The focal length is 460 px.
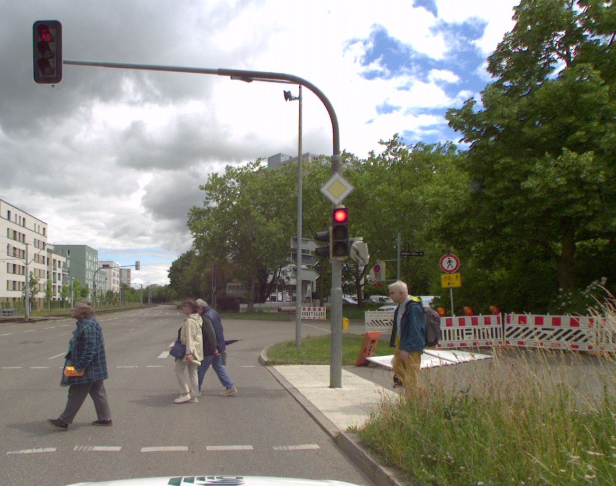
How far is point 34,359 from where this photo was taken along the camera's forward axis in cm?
1086

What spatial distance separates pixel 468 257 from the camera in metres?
22.6

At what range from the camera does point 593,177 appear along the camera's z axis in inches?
567

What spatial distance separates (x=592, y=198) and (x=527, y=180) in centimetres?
157

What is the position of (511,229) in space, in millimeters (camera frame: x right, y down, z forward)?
(5978, -297, 16190)

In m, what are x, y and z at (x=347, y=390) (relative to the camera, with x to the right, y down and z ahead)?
(0.61, 2.39, 7.64)

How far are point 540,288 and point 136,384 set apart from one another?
14963 mm

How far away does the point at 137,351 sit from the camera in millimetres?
12934

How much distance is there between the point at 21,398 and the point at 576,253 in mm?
17718

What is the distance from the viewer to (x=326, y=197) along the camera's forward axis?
8080 millimetres

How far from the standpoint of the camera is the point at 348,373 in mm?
9651

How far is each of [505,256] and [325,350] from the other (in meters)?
11.2

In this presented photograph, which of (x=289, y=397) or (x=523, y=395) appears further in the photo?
(x=289, y=397)

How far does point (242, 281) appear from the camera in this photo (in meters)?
52.7

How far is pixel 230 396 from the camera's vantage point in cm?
724

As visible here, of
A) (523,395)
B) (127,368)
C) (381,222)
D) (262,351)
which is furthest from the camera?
(381,222)

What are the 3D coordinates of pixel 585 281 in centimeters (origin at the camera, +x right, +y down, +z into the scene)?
(920, 146, 1854)

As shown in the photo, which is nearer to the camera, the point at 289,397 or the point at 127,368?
the point at 289,397

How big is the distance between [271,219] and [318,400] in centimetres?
4002

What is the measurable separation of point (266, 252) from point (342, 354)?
28.8 m

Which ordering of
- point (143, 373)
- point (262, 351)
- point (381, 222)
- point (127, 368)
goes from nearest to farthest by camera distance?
point (143, 373) → point (127, 368) → point (262, 351) → point (381, 222)

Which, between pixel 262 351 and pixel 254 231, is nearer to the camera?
pixel 262 351

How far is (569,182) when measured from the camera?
1448 cm
